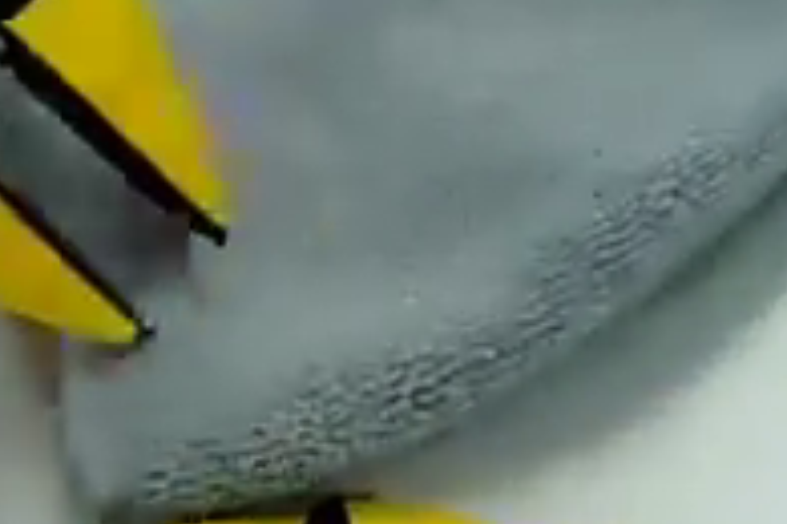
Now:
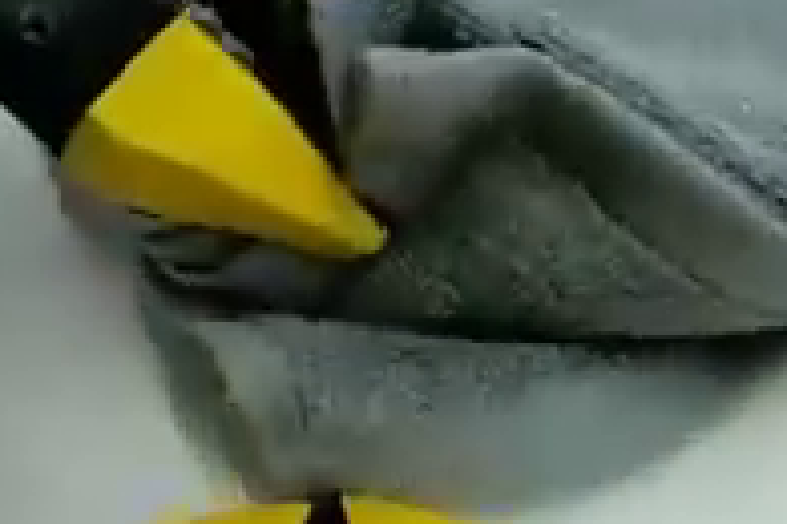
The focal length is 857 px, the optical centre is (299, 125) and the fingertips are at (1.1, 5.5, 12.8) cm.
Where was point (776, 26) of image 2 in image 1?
out of view
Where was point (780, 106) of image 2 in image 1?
[616, 69]
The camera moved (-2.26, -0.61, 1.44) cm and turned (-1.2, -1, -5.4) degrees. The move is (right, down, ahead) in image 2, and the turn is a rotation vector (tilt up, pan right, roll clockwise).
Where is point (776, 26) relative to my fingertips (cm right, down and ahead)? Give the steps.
Match in image 1: out of view, so can't triangulate
Depth by eye: about 15.2 cm
Right of the camera: about 9.6 cm
Down from the camera: about -2.0 cm
Offset = (right, down, depth) - fingertips = (9.6, -2.0, 15.2) - (1.1, 5.5, 12.8) = (8.5, -7.5, 2.4) cm
If I closed now, would that point be between the fingertips? no
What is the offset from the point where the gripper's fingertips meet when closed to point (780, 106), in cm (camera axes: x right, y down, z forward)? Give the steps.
Match in image 1: (616, 69)
Lens distortion: too large to triangulate
Depth by eye: about 13.7 cm
Right of the camera: about 8.7 cm
Down from the camera: about -0.3 cm
Offset = (right, down, depth) - fingertips = (8.7, -0.3, 13.7) - (1.1, 5.5, 12.8) = (7.6, -5.8, 0.9) cm
If I closed now, would that point be between the fingertips? no
